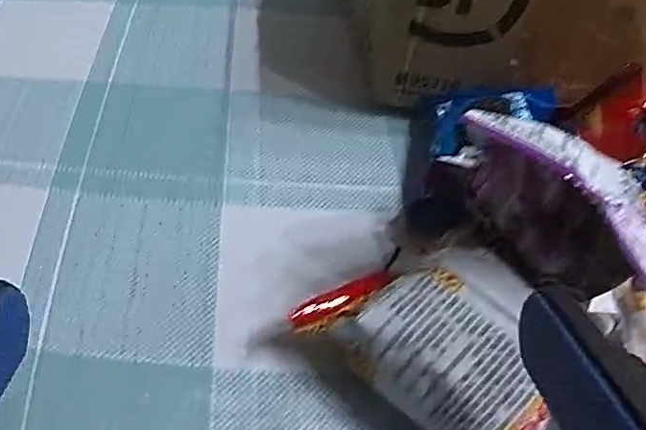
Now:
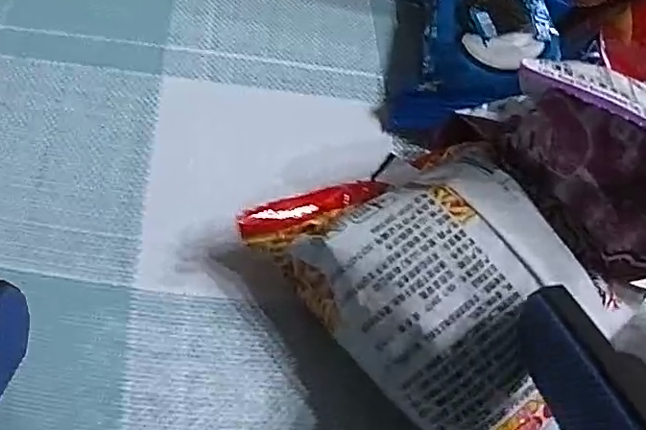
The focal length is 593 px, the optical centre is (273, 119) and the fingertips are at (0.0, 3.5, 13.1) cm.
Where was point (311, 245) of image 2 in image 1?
[347, 324]
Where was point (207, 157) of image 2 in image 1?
[264, 267]
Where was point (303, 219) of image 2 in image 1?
[340, 306]
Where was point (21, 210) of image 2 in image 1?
[119, 315]
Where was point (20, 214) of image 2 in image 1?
[118, 317]
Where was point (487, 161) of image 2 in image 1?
[470, 243]
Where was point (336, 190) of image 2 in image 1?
[361, 281]
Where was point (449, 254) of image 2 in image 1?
[449, 314]
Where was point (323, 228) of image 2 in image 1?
[354, 311]
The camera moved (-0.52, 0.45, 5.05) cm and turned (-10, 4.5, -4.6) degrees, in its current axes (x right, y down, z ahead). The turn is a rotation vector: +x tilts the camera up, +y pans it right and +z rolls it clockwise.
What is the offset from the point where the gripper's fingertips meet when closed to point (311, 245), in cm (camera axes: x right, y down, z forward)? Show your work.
In image 1: (347, 324)
Lens distortion: too large to triangulate
Depth ≈ 13.6 cm
Right of the camera = (x - centre x) * depth / focal length = (311 - 273) * 13.6 / 593 = 0.9 cm
Down from the camera = (y - centre y) * depth / focal length = (245 - 119) * 13.6 / 593 = 2.9 cm
Offset = (right, down, depth) - fingertips = (0.9, 2.9, 13.6) - (0.0, 3.5, 13.1) = (0.9, -0.6, 0.5) cm
Between the fingers? maybe
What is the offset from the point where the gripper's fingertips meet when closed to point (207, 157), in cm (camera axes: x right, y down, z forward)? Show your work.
In image 1: (264, 267)
Lens distortion: small
Corrected for the turn = (264, 267) rotated by (10, -4.5, 4.6) degrees = (211, 158)
Parallax in x = 211 - 207 = 4 px, too small to triangulate
Depth ≈ 17.7 cm
Right of the camera = (x - centre x) * depth / focal length = (207 - 273) * 17.7 / 593 = -2.0 cm
Down from the camera = (y - centre y) * depth / focal length = (157 - 119) * 17.7 / 593 = 1.1 cm
Offset = (right, down, depth) - fingertips = (-2.0, 1.1, 17.7) - (0.0, 3.5, 13.1) = (-2.0, -2.4, 4.6) cm
Between the fingers? no
